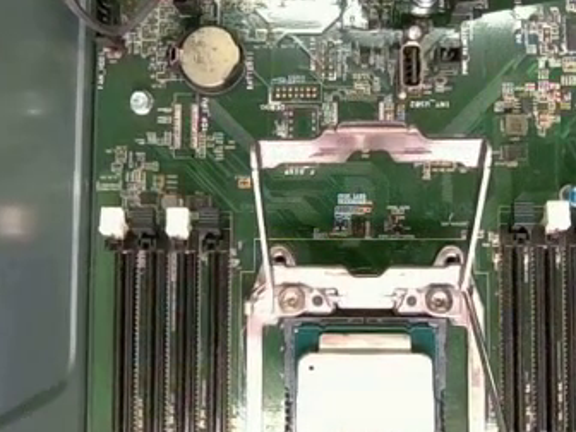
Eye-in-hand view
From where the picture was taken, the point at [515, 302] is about 21.4 cm away.
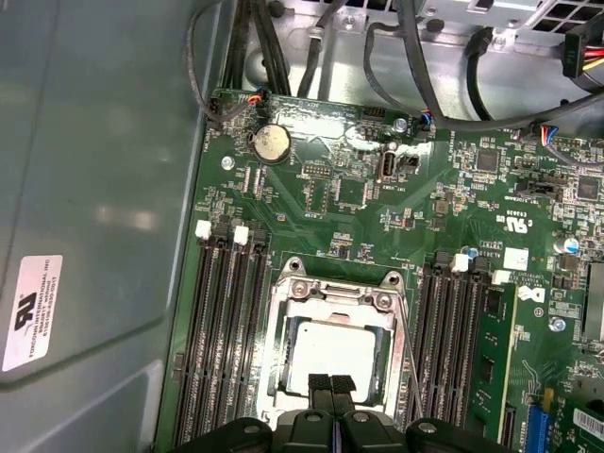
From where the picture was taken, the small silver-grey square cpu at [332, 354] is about 19.8 cm away.
